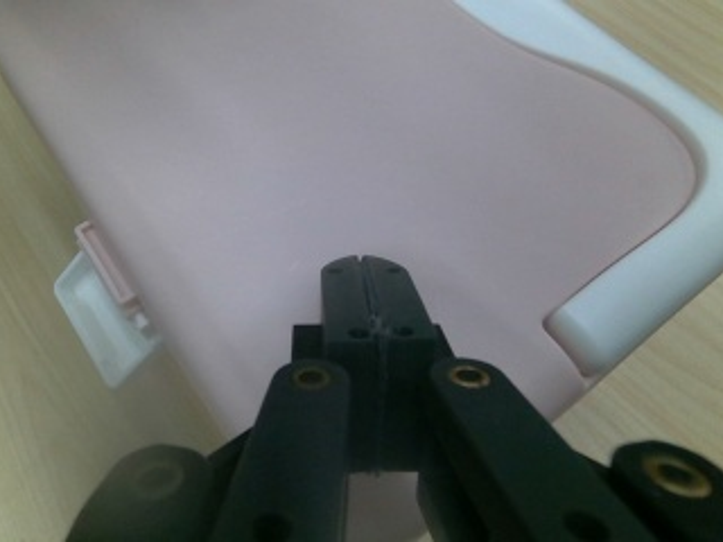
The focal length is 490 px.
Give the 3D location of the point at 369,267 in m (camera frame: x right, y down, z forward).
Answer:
(0.001, -0.001, 0.099)

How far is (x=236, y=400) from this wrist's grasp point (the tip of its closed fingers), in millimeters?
35

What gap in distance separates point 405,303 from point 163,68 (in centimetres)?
11.1

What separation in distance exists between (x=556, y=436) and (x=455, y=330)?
0.04 m

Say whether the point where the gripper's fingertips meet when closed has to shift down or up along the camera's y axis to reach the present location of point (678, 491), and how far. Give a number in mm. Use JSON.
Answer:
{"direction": "down", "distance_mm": 17}

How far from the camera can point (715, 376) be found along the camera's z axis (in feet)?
0.90

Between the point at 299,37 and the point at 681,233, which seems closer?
the point at 681,233

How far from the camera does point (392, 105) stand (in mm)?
130

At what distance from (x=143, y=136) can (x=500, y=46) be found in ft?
0.33

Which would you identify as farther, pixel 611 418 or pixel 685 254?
pixel 611 418

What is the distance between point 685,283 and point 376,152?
0.08 m

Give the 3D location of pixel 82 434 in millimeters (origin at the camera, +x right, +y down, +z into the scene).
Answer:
(-143, 84, 239)

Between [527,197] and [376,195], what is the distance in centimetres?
3.3

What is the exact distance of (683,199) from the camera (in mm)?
106

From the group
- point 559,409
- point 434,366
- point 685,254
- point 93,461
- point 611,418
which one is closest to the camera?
point 434,366

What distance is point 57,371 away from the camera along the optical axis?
0.816 feet

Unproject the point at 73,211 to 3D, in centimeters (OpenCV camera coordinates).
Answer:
(-17.5, -3.6, 28.2)

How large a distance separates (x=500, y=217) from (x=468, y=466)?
0.207ft

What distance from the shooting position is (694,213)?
109 millimetres

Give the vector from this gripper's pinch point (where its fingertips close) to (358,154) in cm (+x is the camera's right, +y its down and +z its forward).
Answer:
(0.1, -3.6, 1.1)

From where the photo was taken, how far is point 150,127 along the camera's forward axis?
5.31 inches

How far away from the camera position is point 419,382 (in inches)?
3.10

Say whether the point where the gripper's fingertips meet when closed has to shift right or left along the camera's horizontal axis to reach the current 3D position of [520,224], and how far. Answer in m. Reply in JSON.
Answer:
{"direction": "right", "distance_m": 0.035}

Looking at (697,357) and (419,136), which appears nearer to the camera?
(419,136)

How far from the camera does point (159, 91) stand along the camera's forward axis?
0.14 m

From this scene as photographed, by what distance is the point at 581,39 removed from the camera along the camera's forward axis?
12.9cm

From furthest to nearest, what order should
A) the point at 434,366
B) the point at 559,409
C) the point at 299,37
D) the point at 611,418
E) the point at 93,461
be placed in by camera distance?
1. the point at 611,418
2. the point at 93,461
3. the point at 299,37
4. the point at 559,409
5. the point at 434,366
